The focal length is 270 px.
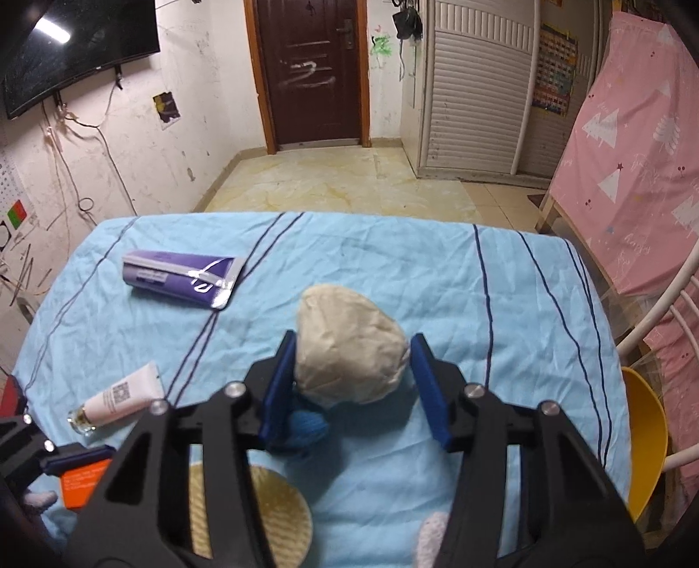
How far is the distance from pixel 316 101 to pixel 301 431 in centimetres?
234.0

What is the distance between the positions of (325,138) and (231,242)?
2262 millimetres

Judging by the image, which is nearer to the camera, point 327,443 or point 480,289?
point 327,443

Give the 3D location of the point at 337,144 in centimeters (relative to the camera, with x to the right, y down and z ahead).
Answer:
(-13.9, -114.5, 215.8)

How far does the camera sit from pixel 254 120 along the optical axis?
1.919 meters

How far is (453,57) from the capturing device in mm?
1088

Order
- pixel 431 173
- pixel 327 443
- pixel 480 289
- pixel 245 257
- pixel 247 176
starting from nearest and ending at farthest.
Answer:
pixel 327 443 < pixel 480 289 < pixel 245 257 < pixel 431 173 < pixel 247 176

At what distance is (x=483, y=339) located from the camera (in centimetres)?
13.6

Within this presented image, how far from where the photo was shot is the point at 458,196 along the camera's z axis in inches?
62.37

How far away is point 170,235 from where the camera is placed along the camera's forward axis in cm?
21.6

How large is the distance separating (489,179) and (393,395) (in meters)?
1.991

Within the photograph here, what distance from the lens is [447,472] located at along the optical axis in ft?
0.308

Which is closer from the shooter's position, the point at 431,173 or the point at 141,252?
the point at 141,252

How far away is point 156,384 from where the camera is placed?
0.118 m

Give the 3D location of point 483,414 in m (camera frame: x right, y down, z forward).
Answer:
(0.038, 0.041, 0.065)

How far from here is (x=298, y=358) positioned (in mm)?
101

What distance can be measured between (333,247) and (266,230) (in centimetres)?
6.2
